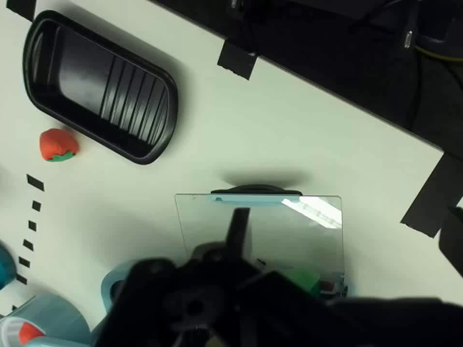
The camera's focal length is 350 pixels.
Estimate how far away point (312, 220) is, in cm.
53.4
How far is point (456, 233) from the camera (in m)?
0.14
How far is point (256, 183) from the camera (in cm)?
53.8
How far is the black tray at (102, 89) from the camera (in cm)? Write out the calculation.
Real span ≈ 25.3 cm
Edges: (24, 48), (173, 129)
Span in the image = √((173 − 24)² + (129 − 48)²) = 170 px
Distance from the camera = focal length × real span ÷ span in the image = 350 × 25.3 ÷ 170 = 52.1 cm
